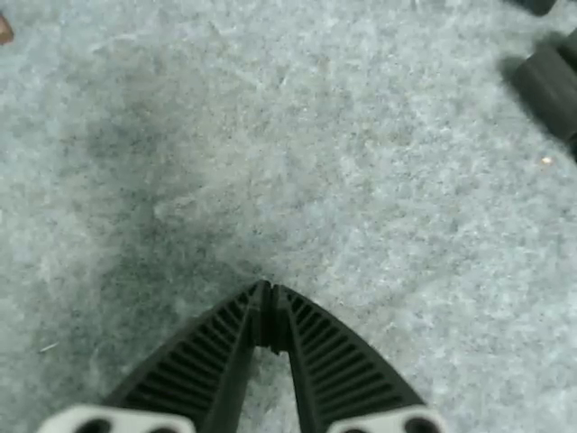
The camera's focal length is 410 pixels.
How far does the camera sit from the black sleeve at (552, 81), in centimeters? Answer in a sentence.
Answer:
Along the camera's viewing axis, the black sleeve at (552, 81) is 14.9cm out.
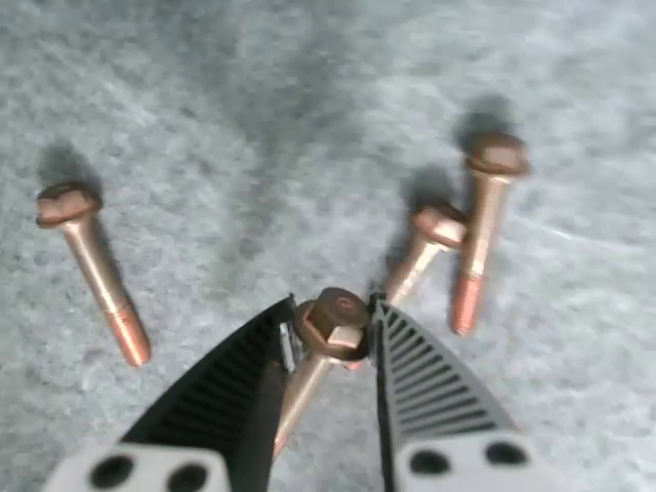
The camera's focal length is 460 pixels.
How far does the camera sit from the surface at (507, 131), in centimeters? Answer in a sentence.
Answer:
Along the camera's viewing axis, the surface at (507, 131) is 14.8cm out.
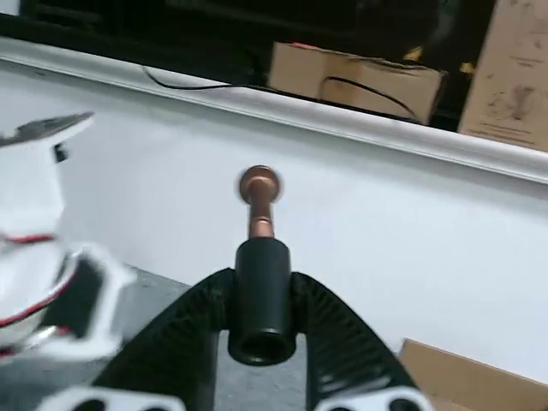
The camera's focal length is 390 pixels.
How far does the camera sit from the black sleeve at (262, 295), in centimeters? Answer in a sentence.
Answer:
Along the camera's viewing axis, the black sleeve at (262, 295) is 11.4cm out.
